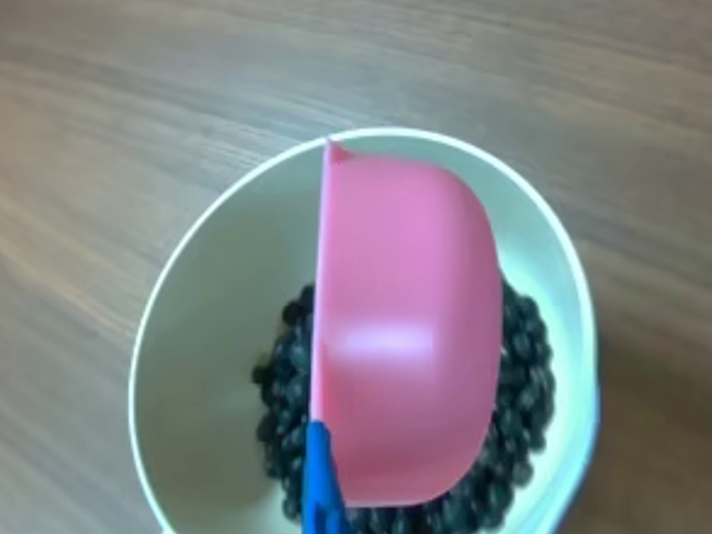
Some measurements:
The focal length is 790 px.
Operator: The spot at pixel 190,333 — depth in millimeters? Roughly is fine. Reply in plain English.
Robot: From the viewpoint of this photo, the spot at pixel 190,333 is 313 mm away.
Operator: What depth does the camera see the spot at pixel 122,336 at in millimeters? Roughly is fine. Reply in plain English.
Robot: The camera sees the spot at pixel 122,336 at a depth of 441 mm.
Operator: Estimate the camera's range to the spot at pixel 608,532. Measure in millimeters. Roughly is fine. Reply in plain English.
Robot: Relative to the camera, the spot at pixel 608,532 sits at a depth of 302 mm.
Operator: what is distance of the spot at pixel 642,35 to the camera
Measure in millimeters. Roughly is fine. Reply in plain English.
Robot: The distance from the camera to the spot at pixel 642,35 is 375 mm.
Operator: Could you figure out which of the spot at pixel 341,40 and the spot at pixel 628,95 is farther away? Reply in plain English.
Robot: Seen from the camera, of the spot at pixel 341,40 and the spot at pixel 628,95 the further one is the spot at pixel 341,40.
